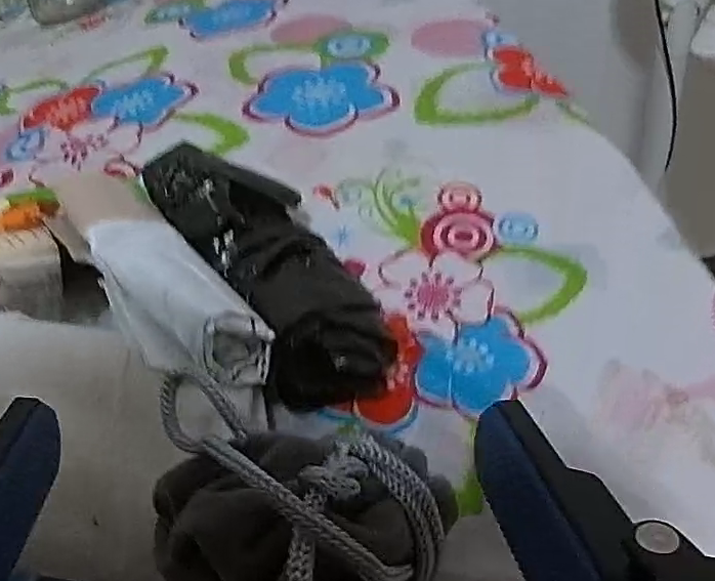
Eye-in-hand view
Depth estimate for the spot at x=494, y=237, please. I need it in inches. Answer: 8.9 inches
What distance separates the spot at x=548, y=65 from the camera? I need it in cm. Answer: 76.0 centimeters
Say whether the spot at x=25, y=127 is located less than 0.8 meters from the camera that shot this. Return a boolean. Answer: True
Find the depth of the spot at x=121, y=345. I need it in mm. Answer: 156 millimeters
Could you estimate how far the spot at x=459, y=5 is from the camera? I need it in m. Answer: 0.401 meters
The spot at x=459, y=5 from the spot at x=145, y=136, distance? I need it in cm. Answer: 23.5 centimeters
